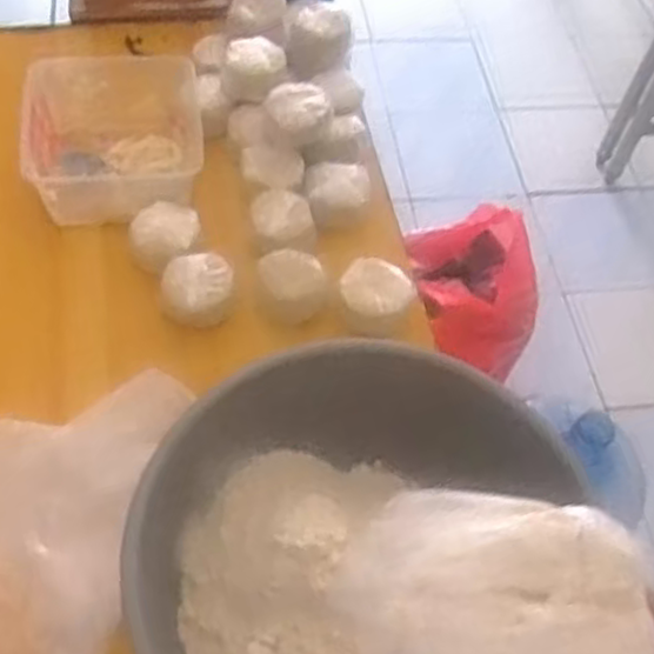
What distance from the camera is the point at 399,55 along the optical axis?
247.4cm

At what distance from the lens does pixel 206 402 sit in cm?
71.8

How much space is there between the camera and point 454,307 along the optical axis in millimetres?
1485

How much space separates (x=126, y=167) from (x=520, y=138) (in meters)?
1.417

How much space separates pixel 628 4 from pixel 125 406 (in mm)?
2036

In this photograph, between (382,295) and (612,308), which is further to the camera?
(612,308)

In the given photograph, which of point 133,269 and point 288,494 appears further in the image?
point 133,269

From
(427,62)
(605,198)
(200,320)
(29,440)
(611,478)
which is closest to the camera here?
(29,440)

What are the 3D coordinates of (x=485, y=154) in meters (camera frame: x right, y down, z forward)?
(0.430, -0.468, 2.262)

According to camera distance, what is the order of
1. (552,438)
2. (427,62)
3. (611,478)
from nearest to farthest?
(552,438), (611,478), (427,62)

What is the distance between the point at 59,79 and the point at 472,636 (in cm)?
85.5

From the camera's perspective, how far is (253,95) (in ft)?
3.480

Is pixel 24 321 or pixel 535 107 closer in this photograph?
pixel 24 321

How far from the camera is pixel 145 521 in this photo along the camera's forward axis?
645 mm

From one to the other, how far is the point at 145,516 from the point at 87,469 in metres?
0.193

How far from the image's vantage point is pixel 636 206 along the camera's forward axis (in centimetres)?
214.6

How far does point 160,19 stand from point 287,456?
27.59 inches

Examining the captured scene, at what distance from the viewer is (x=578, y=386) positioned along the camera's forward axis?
174.9 centimetres

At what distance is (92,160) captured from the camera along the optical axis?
3.296 ft

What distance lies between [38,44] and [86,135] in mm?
196

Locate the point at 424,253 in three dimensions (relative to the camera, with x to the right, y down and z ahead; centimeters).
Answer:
(18.6, -14.1, 160.4)

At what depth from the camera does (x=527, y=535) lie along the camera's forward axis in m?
0.432

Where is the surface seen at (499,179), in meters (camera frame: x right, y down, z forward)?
(0.460, -0.395, 2.229)
